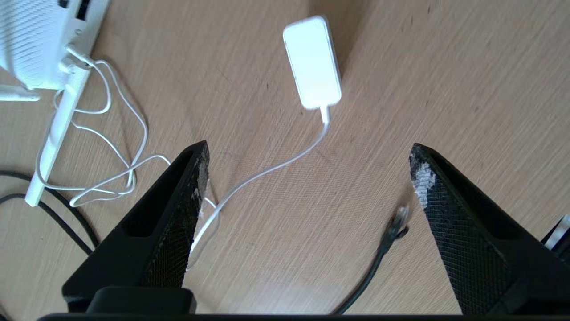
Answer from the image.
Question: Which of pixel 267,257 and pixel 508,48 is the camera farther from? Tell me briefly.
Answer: Pixel 267,257 lies farther out.

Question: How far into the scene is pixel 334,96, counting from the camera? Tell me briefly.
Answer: 20.5cm, roughly.

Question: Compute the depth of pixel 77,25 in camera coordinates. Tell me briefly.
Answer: It's about 28.3cm away.

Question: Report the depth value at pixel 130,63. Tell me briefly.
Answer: Approximately 30.2cm.

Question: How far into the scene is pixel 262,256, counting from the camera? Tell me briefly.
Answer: The depth is 29.7cm.

